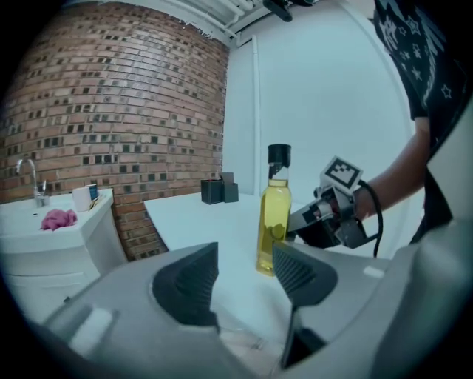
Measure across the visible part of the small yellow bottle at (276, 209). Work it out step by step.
Actual span ≈ 3.7 cm
Edge pixels: (261, 208), (289, 211)
Span in the image = √((289 − 261)² + (211 − 208)²) = 28 px
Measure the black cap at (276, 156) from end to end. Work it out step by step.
Actual span ≈ 2.6 cm
Edge pixels: (268, 156), (290, 156)
Span in the image = 290 − 268 = 22 px
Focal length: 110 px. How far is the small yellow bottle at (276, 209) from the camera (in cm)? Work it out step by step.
Depth = focal length × actual span / span in the image = 110 × 3.7 / 28 = 14.5 cm
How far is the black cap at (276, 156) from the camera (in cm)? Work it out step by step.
Depth = focal length × actual span / span in the image = 110 × 2.6 / 22 = 13.0 cm
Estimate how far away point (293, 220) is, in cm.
17.7
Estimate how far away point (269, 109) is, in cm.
65.3
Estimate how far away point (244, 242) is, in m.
0.260
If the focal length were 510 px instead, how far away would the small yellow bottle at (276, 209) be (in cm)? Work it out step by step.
Depth = focal length × actual span / span in the image = 510 × 3.7 / 28 = 67.4 cm
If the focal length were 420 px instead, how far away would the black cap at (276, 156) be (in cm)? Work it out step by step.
Depth = focal length × actual span / span in the image = 420 × 2.6 / 22 = 49.6 cm
